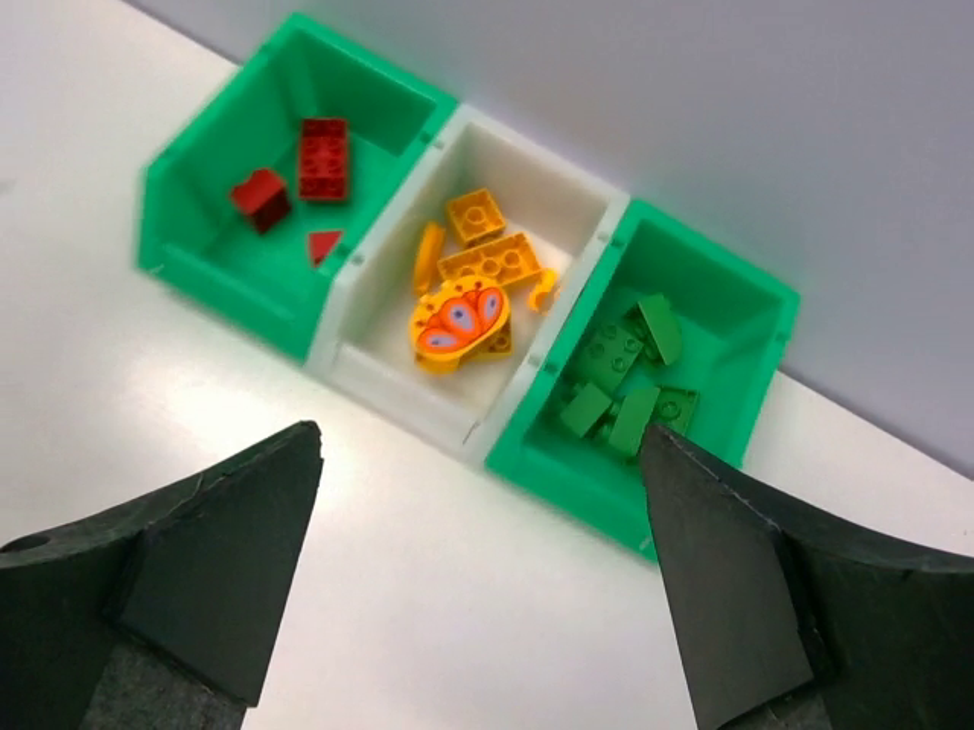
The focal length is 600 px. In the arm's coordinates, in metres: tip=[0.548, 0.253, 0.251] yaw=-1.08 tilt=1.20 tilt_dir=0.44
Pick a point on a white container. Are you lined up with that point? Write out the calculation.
White container: pixel (569, 212)
Where the gripper would land if lowered vertically: (439, 508)
Error right in the image: about 0.075 m
Error up in the image: about 0.185 m
Image right, in the arm's axes = (cos(yaw), sin(yaw)) = (cos(-1.08), sin(-1.08)) = (0.471, -0.882)
Image up, in the arm's axes = (-sin(yaw), cos(yaw)) = (0.882, 0.471)
Move = error right * image right + error up * image up = 0.075 * (0.471, -0.882) + 0.185 * (0.882, 0.471) = (0.198, 0.021) m
New position = tip + move = (0.548, 0.253) + (0.198, 0.021) = (0.746, 0.274) m
Distance to move = sqrt(0.198^2 + 0.021^2) = 0.199 m
Lined up (within 0.02 m)? 0.199 >= 0.02, so no
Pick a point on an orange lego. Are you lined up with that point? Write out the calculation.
Orange lego: pixel (475, 216)
Where the gripper would land if lowered vertically: (439, 508)
Error right in the image: about 0.016 m
Error up in the image: about 0.195 m
Image right, in the arm's axes = (cos(yaw), sin(yaw)) = (cos(-1.08), sin(-1.08)) = (0.471, -0.882)
Image up, in the arm's axes = (-sin(yaw), cos(yaw)) = (0.882, 0.471)
Move = error right * image right + error up * image up = 0.016 * (0.471, -0.882) + 0.195 * (0.882, 0.471) = (0.180, 0.078) m
New position = tip + move = (0.548, 0.253) + (0.180, 0.078) = (0.728, 0.331) m
Distance to move = sqrt(0.180^2 + 0.078^2) = 0.196 m
Lined up (within 0.02 m)? 0.196 >= 0.02, so no
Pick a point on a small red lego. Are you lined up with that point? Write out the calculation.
Small red lego: pixel (259, 196)
Where the gripper would land if lowered vertically: (439, 508)
Error right in the image: about -0.124 m
Error up in the image: about 0.186 m
Image right, in the arm's axes = (cos(yaw), sin(yaw)) = (cos(-1.08), sin(-1.08)) = (0.471, -0.882)
Image up, in the arm's axes = (-sin(yaw), cos(yaw)) = (0.882, 0.471)
Move = error right * image right + error up * image up = -0.124 * (0.471, -0.882) + 0.186 * (0.882, 0.471) = (0.106, 0.197) m
New position = tip + move = (0.548, 0.253) + (0.106, 0.197) = (0.654, 0.450) m
Distance to move = sqrt(0.106^2 + 0.197^2) = 0.224 m
Lined up (within 0.02 m)? 0.224 >= 0.02, so no
